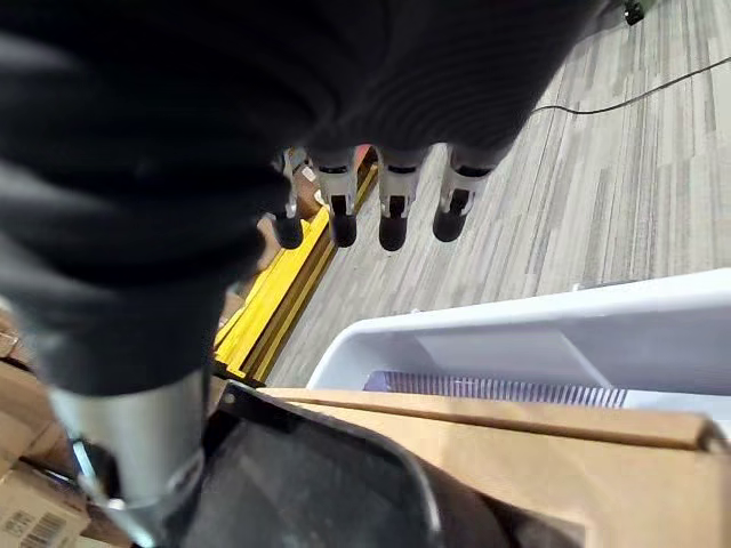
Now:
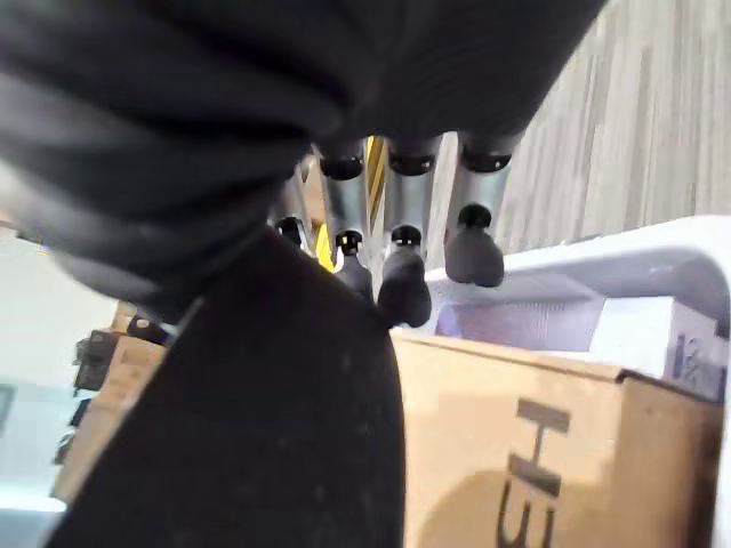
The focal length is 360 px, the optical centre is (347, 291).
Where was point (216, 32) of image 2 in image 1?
on the gripper
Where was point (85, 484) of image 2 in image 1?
on the gripper
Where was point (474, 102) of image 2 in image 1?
on the gripper
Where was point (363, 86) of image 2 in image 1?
on the gripper
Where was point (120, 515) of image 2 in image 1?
on the gripper
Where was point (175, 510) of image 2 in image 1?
on the gripper
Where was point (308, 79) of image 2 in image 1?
on the gripper
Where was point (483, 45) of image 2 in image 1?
on the gripper
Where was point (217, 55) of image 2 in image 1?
on the gripper
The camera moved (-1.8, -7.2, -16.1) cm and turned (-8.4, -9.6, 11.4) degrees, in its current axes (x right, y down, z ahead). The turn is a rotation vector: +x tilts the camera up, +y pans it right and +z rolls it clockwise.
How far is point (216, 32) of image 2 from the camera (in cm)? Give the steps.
Match in image 1: it moves with the camera, so can't triangulate
Depth ≈ 4.5 cm
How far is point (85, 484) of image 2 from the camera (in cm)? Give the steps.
Match in image 1: it moves with the camera, so can't triangulate
Depth ≈ 4.6 cm
